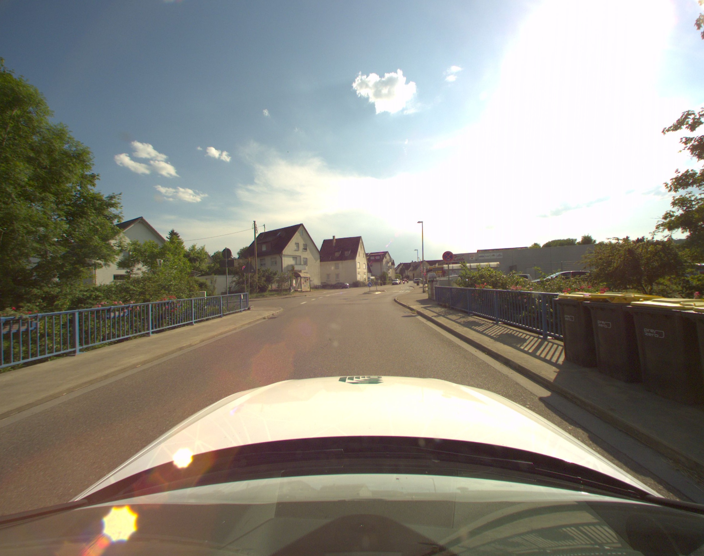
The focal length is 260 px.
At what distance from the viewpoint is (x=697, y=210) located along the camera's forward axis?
8855mm

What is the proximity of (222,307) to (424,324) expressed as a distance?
9227 mm

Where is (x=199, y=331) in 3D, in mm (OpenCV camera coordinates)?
(-5122, 1752, 8572)

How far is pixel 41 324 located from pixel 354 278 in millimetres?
58138

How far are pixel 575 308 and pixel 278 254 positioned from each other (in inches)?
1761

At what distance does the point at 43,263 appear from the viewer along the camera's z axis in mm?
12687

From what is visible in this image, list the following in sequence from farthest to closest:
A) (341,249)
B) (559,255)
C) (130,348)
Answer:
(341,249), (559,255), (130,348)

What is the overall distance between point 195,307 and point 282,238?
39148 millimetres

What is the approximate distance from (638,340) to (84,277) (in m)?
18.8

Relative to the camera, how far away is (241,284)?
2997 centimetres

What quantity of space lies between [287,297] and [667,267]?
25425mm

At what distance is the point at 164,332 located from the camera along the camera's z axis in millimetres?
8420

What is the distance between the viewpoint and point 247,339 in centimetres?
726

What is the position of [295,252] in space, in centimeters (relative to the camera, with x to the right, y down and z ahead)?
(-1106, -431, 4702)

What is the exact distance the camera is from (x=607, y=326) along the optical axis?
3.53 meters

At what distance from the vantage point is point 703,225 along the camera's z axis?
8703 millimetres

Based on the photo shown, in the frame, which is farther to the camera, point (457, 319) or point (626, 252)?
point (626, 252)

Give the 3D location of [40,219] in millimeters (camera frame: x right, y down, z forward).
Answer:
(-11225, -1998, 9347)

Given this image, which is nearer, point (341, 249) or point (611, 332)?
point (611, 332)

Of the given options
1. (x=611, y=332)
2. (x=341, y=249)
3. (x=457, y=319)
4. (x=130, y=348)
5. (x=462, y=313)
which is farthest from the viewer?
(x=341, y=249)

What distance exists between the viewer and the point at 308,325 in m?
9.07

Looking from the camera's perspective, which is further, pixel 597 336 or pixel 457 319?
pixel 457 319

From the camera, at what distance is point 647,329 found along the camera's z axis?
3072 mm
